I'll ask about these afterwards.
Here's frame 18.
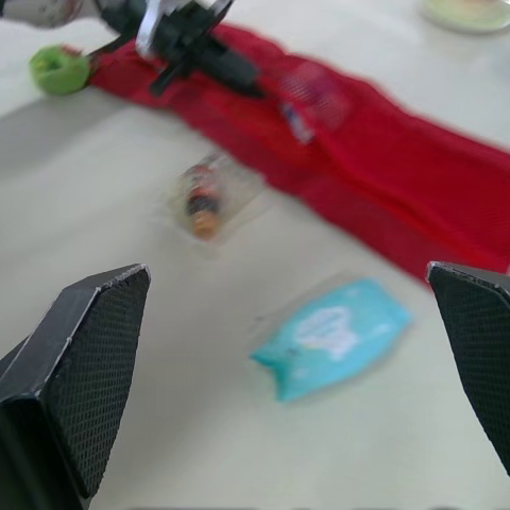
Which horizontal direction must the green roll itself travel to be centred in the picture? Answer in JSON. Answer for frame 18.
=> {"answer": "right"}
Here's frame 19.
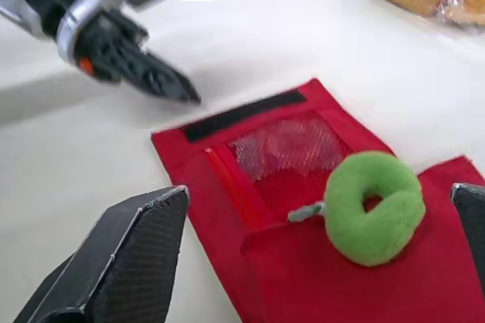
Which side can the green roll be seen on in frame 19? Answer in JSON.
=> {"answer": "right"}
